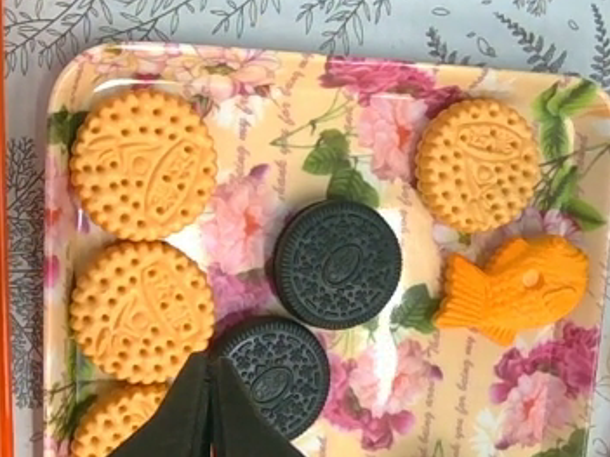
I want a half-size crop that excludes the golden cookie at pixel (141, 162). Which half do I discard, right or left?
left
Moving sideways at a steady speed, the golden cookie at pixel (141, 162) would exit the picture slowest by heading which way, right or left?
right
